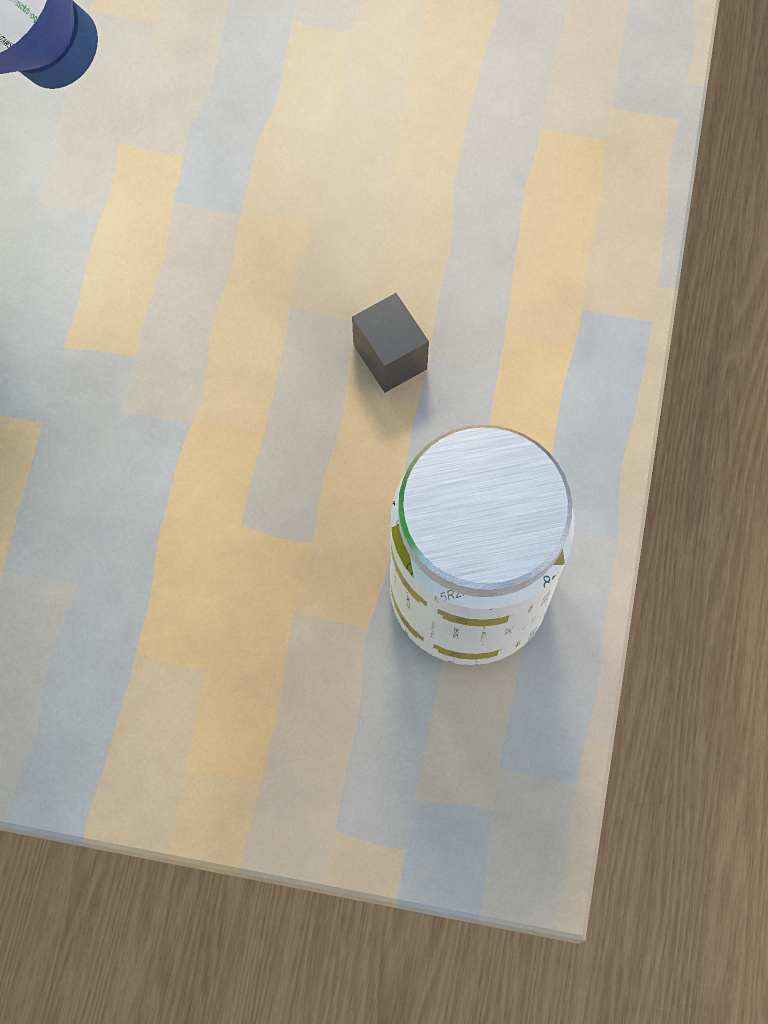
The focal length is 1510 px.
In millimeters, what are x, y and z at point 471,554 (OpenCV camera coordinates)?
(34, 16, 578)

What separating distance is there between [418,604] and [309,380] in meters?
0.160

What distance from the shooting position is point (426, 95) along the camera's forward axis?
78.8 cm

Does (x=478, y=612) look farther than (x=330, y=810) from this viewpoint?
No

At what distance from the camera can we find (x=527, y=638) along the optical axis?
2.225 feet

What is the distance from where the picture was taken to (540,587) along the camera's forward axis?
593 millimetres

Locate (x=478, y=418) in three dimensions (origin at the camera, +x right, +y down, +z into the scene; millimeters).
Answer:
(46, -45, 730)

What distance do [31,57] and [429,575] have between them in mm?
239

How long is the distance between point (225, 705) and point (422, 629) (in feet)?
0.331

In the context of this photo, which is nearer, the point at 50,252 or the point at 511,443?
the point at 511,443

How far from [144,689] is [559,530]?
0.219 meters

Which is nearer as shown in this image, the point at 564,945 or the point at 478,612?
the point at 478,612

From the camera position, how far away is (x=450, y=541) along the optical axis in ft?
1.901

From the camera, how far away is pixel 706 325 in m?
1.440

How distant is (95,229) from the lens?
2.502 ft

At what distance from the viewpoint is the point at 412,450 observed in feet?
2.376

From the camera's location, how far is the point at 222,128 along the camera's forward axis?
0.781m
